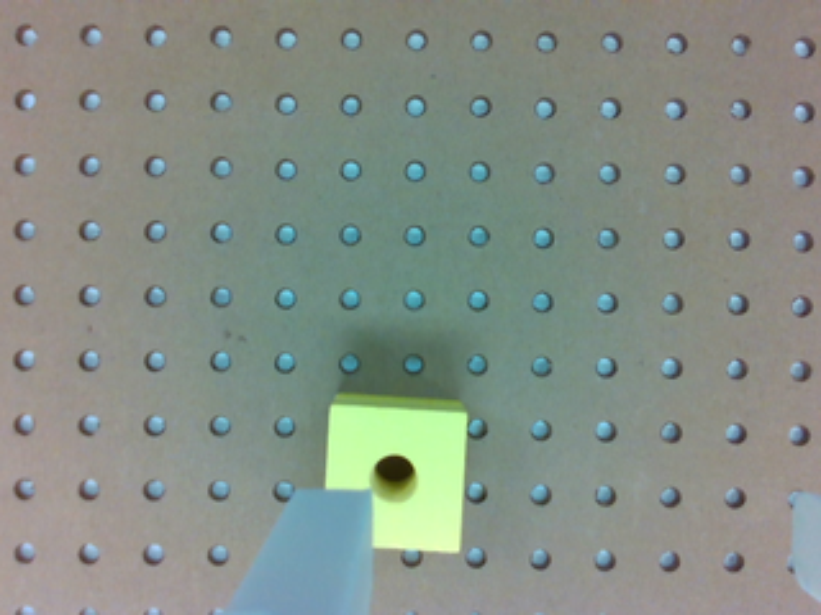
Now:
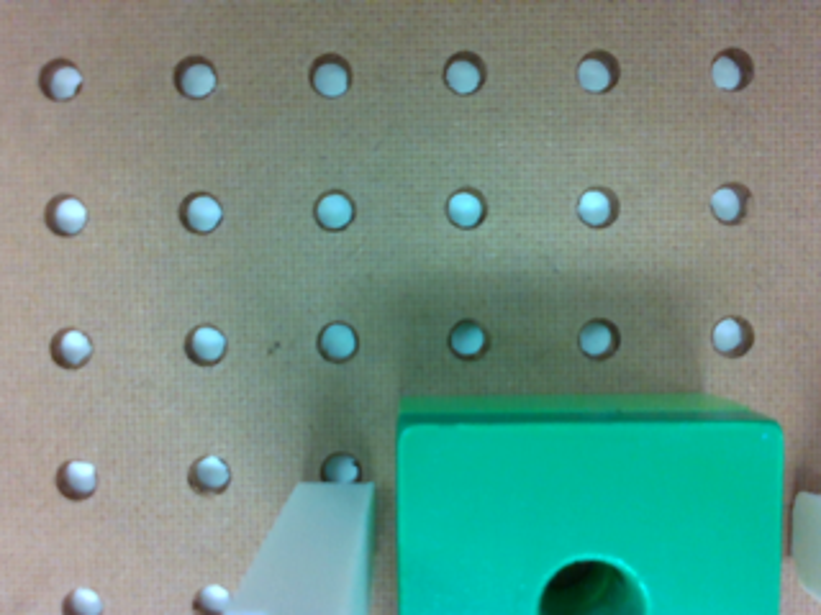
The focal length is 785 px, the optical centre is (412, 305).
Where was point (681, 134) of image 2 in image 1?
[64, 583]
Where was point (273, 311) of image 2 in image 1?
out of view
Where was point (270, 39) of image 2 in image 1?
out of view
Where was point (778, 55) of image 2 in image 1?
[111, 547]
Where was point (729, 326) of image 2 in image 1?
out of view
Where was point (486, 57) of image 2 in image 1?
out of view
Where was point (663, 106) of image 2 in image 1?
[56, 570]
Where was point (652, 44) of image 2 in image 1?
[51, 540]
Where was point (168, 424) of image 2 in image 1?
out of view
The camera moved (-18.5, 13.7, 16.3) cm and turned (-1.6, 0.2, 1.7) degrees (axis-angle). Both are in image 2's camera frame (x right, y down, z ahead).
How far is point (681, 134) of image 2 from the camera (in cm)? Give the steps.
In image 1: (64, 583)
Lens distortion: small
With the camera's turn undone = (64, 583) rotated by (1.6, -0.2, -1.7) degrees = (72, 569)
Shift in x = 72 - 681 = -609 px
Pixels from centre = 72 - 412 = -340 px
Depth = (focal length × move right - pixels from centre × move ahead) / shift = (785 × (-18.5) - (-340) × 16.3) / (-609) = (-14522.5 - (-5542)) / (-609) = -8980.5 / (-609) = 14.7 cm
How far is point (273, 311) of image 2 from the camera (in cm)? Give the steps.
In image 1: out of view, so can't triangulate
Depth ≈ 15.1 cm
